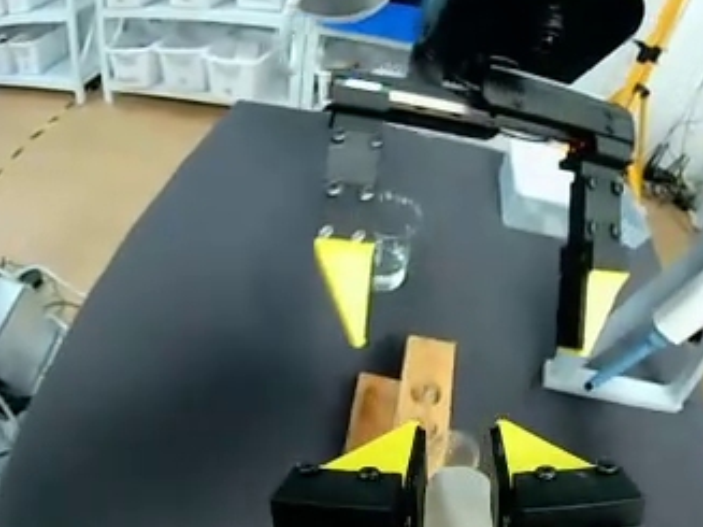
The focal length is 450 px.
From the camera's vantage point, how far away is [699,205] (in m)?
2.001

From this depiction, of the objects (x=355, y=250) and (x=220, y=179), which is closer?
(x=355, y=250)

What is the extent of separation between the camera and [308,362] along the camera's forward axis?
1.336 feet

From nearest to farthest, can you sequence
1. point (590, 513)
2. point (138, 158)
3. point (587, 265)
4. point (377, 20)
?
point (590, 513)
point (587, 265)
point (377, 20)
point (138, 158)

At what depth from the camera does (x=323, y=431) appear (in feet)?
1.188

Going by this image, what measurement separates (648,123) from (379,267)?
2408mm

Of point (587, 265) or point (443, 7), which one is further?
point (587, 265)

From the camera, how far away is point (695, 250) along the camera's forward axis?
258mm

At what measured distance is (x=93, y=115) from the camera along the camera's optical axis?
82.24 inches

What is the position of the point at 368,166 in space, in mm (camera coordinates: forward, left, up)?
(164, -6, 35)

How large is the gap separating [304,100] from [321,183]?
1.544 m

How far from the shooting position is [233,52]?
1895 millimetres

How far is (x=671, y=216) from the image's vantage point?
2008 millimetres

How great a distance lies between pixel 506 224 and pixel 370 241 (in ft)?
1.494

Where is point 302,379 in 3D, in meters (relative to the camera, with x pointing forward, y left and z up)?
(0.395, 0.047, -0.102)

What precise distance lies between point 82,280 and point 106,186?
51.4 cm

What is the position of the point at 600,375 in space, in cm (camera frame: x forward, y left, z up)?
(29.9, -18.5, -8.7)

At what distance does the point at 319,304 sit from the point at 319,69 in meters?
1.681

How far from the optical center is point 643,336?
0.263m

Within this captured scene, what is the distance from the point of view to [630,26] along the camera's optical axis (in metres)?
0.121

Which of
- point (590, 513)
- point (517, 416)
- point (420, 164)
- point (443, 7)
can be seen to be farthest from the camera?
point (420, 164)

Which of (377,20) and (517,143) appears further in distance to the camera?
(377,20)

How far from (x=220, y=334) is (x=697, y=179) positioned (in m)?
2.898
